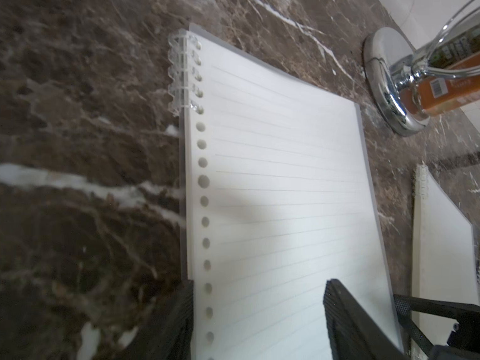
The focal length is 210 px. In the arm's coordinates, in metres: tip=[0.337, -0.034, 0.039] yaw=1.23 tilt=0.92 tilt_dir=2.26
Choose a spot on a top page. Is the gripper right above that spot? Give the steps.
Top page: at (285, 180)
Spot straight below the gripper: (231, 281)
Gap right in the picture ≈ 0.041 m
Gap up in the picture ≈ 0.060 m
Picture right, in the arm's axes = (cos(yaw), sin(yaw)) = (cos(1.23), sin(1.23)) = (0.334, 0.942)
Picture up, in the arm's axes = (-sin(yaw), cos(yaw)) = (-0.942, 0.334)
Move = gap right × picture right + gap up × picture up = 0.041 × (0.334, 0.942) + 0.060 × (-0.942, 0.334) = (-0.043, 0.059) m
New position = tip + move = (0.337, -0.034) + (-0.043, 0.059) = (0.294, 0.025) m
Length of the move = √((-0.043)² + 0.059²) = 0.073 m
Lined up (within 0.02 m)? 0.073 ≥ 0.02, so no
